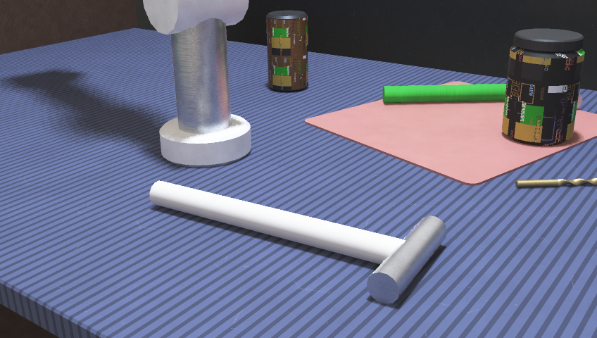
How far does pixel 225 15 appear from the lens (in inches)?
29.27

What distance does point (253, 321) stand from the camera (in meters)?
0.487

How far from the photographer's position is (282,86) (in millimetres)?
1060

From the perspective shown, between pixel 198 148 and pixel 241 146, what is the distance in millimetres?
54

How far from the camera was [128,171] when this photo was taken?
764mm

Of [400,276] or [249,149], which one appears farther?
[249,149]

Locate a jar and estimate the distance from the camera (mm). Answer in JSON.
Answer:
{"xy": [543, 86], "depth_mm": 779}

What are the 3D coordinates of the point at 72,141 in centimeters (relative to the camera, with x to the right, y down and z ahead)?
(-29.6, -3.5, 86.3)

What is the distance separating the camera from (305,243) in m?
0.584

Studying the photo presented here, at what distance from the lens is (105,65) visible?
1.266 metres

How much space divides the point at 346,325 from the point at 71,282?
231mm

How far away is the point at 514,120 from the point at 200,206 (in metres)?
0.415

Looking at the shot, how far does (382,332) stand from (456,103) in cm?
58.2

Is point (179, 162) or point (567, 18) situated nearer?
point (179, 162)

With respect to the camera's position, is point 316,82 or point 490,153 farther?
point 316,82

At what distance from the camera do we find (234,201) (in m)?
0.623

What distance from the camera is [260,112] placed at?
97.0cm

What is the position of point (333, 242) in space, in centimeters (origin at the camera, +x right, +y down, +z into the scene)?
(3.0, 6.3, 56.5)
